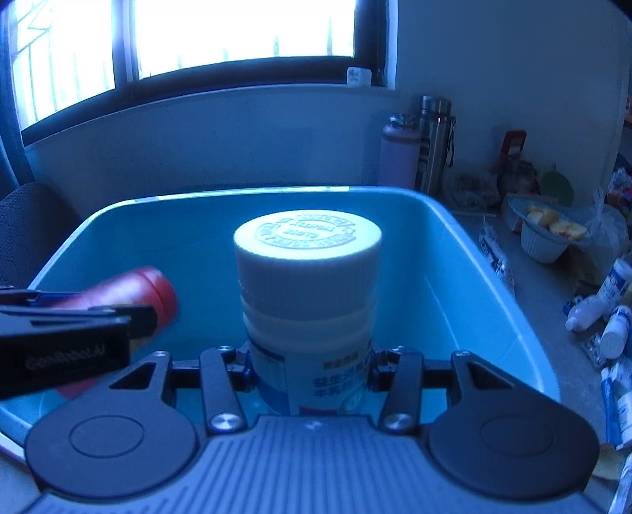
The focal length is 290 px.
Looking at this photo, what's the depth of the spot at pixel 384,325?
29.1 centimetres
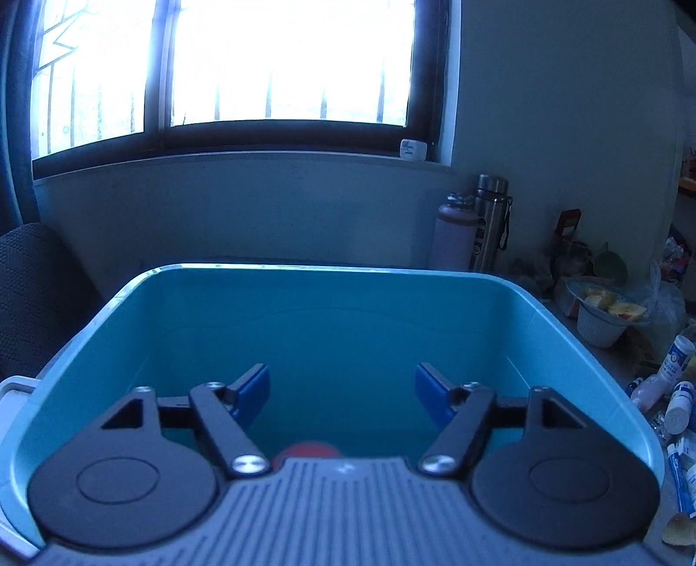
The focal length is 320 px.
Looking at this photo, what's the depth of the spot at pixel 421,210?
63.3 centimetres
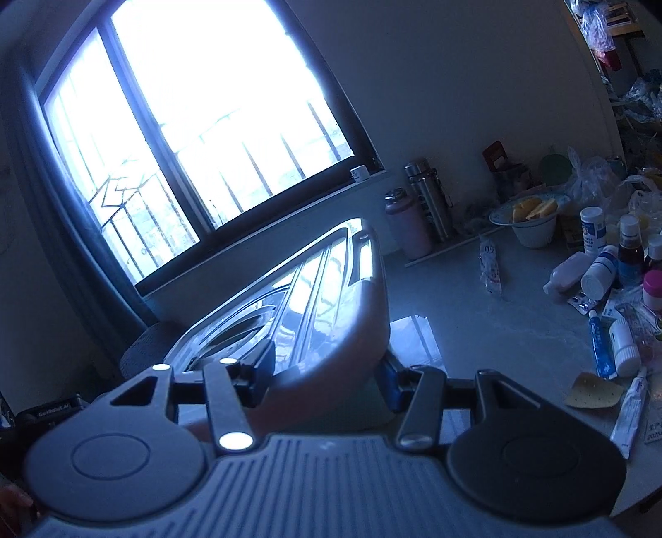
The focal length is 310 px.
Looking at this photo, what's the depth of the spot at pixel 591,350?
27.3 centimetres
